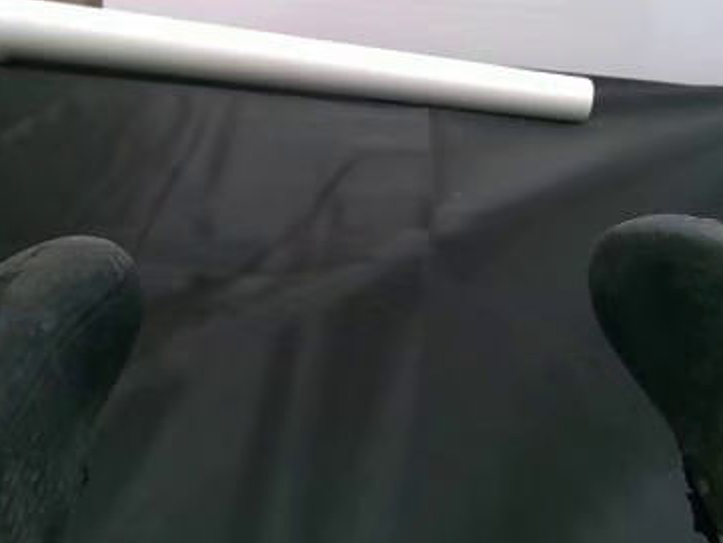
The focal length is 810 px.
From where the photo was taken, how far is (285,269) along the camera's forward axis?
31.3 centimetres

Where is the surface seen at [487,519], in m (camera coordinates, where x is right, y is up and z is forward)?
(0.031, -0.062, 0.216)

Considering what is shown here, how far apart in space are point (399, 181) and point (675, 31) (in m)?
0.307

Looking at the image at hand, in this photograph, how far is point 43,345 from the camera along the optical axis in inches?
2.87

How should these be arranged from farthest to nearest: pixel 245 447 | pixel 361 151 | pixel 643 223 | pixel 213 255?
pixel 361 151 → pixel 213 255 → pixel 245 447 → pixel 643 223

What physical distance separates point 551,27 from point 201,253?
0.377 meters

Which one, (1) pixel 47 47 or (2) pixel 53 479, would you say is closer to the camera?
(2) pixel 53 479

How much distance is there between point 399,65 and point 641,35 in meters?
0.200

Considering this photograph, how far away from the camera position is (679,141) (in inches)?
18.76

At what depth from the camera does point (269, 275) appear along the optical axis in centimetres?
30.9

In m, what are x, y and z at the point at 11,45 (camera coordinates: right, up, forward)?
(-0.209, 0.134, 0.458)

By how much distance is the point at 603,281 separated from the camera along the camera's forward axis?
0.336 feet

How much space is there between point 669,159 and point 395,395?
271 millimetres

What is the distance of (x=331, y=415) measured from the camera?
24.3 cm

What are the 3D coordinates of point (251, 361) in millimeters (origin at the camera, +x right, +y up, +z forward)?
(-35, -28, 261)

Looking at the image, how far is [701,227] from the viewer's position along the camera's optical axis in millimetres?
92

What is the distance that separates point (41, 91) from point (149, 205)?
0.494 ft

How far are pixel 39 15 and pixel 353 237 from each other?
270 mm

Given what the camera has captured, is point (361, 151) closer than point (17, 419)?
No

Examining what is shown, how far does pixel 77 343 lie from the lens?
0.079 meters

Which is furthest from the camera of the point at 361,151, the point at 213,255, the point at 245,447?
the point at 361,151

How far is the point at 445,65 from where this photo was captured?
1.658 feet

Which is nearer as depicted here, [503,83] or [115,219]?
[115,219]
